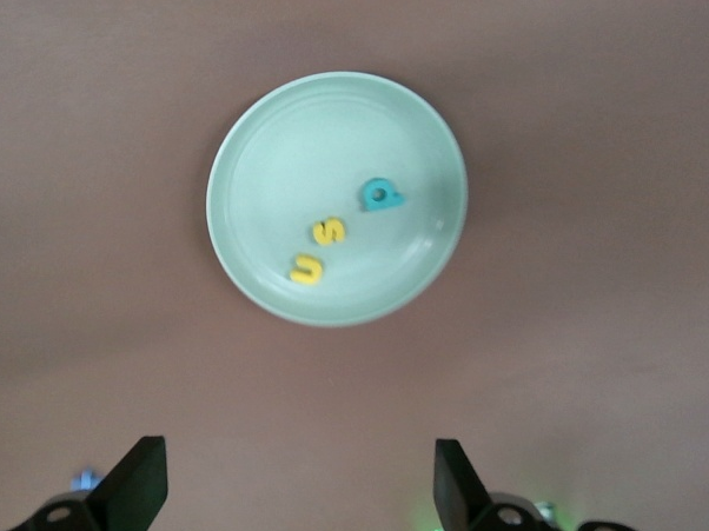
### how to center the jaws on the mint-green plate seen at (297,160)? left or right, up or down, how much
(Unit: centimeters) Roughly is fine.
2 left; 13 up

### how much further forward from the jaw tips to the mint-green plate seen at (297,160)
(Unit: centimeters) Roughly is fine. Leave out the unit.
20

